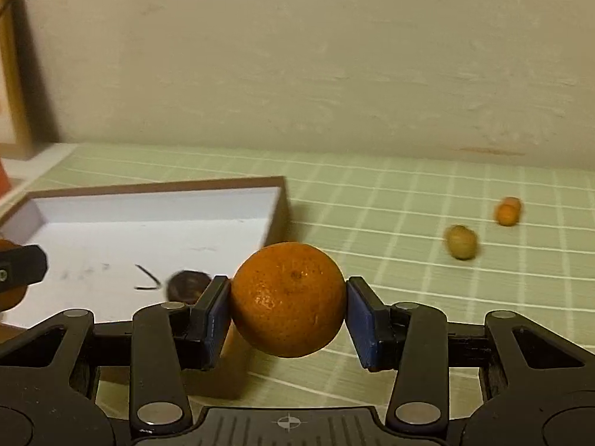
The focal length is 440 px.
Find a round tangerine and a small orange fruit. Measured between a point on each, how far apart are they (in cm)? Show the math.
Round tangerine: pixel (288, 299), depth ≈ 12.2 cm
Small orange fruit: pixel (507, 211), depth ≈ 35.0 cm
Offset across the image ≈ 19.1 cm
Depth offset = 35.0 - 12.2 = 22.8 cm
Total distance = sqrt(offset across the image^2 + depth offset^2) = sqrt(19.1^2 + 22.8^2) = 29.7 cm
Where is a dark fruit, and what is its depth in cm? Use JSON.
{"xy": [184, 285], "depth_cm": 31.8}
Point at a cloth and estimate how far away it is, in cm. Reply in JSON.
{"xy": [584, 275], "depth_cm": 28.2}
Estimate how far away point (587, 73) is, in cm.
37.6
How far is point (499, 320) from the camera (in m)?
0.085
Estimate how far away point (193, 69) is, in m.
0.584
